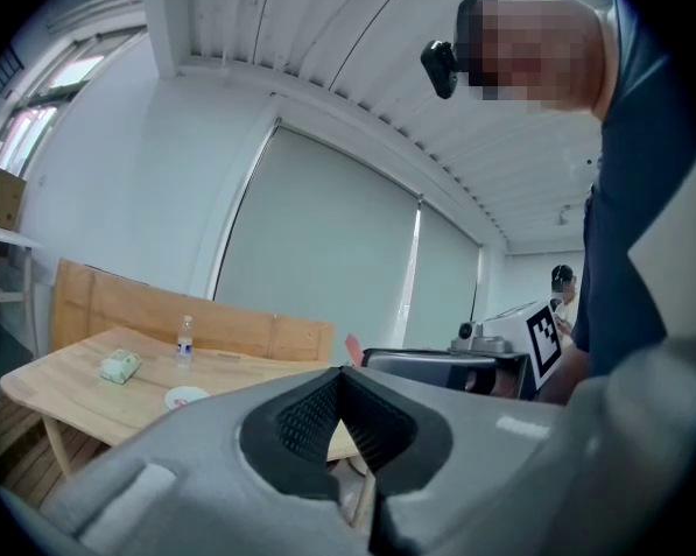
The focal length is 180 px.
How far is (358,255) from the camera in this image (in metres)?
1.647

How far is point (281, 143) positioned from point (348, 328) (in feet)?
5.904

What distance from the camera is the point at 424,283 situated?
2.089 meters

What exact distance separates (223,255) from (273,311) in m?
0.556

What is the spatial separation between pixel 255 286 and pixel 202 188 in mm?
773

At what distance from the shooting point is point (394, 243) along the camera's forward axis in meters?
1.875

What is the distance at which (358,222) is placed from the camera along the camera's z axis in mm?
1657

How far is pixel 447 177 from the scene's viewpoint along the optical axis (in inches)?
79.81

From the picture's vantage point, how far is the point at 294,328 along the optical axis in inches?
43.27

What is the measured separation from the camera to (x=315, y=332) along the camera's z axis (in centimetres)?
117.6

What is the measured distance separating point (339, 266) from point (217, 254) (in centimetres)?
96.4

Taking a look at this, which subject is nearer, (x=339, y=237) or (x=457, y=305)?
(x=339, y=237)

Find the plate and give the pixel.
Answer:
(185, 398)

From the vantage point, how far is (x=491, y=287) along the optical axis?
2768 mm

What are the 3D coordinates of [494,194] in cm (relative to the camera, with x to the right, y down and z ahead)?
(223.7, -129.3, 208.8)

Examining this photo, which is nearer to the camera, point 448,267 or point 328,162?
point 328,162

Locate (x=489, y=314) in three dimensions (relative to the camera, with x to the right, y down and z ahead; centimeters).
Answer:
(258.6, 64.9, 268.7)

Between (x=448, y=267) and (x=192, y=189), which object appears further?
(x=448, y=267)
